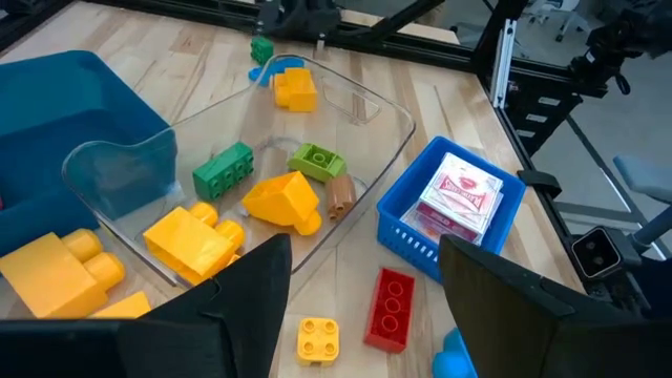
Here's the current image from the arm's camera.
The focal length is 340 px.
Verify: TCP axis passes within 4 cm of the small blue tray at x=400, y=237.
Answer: no
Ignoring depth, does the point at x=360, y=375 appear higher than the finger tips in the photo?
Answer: no
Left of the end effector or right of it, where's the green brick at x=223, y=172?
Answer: left
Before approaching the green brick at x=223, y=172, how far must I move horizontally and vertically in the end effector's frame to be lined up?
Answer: 125 mm left, 41 mm down
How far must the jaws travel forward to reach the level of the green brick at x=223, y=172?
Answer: 226 mm
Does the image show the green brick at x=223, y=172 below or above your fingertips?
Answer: above
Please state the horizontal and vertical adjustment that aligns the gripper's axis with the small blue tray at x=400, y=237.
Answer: 49 mm right, 97 mm down
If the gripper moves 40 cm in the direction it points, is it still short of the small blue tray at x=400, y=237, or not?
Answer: no
